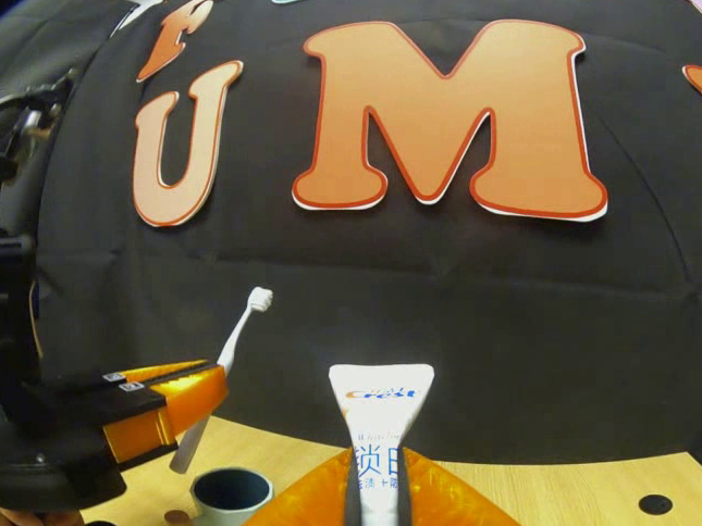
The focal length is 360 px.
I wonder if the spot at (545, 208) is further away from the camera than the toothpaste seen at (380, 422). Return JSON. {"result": true}
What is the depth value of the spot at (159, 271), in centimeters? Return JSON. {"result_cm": 54.1}
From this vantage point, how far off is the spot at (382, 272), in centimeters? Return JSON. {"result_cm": 38.9}
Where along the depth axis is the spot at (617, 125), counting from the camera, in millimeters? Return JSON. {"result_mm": 267}
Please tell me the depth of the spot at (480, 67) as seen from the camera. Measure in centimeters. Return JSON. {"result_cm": 32.1}
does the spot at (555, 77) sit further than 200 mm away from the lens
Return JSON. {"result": true}
